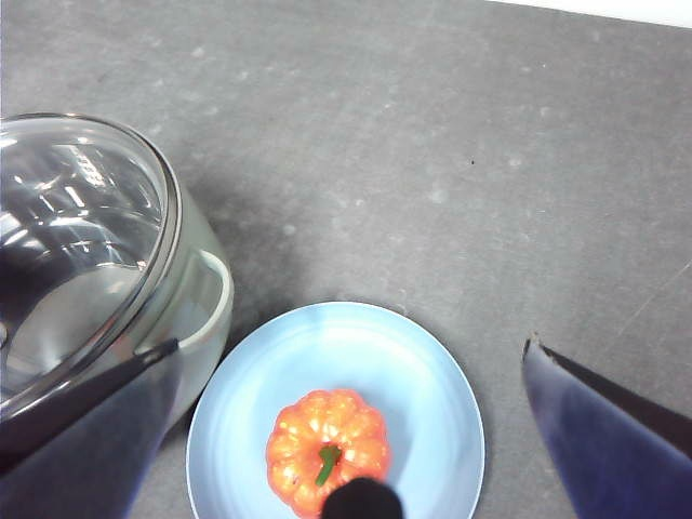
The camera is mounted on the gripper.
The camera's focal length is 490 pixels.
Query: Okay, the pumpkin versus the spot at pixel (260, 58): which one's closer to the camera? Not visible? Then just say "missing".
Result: pumpkin
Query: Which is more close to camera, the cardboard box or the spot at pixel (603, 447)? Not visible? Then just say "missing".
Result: missing
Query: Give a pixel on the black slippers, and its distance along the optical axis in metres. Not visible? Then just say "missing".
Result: missing
